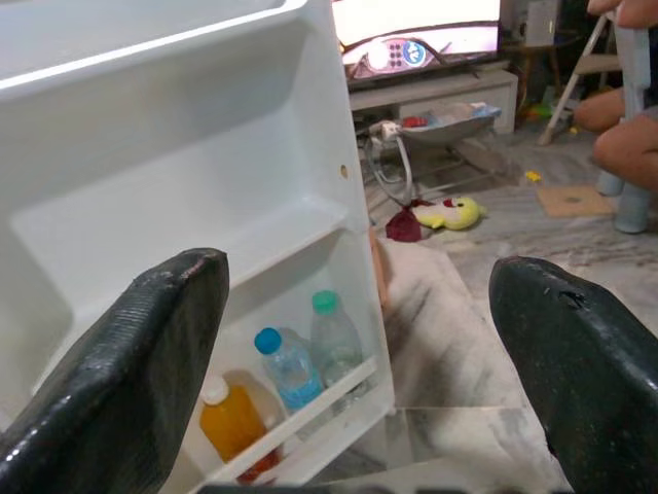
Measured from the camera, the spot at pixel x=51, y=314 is 35 cm away.
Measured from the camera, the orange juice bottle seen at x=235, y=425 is 50 cm away.
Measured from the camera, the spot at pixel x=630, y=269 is 119 cm away.
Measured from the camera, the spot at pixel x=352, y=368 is 58 cm away.
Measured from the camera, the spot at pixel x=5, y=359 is 33 cm away.
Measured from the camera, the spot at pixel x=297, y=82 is 41 cm away.
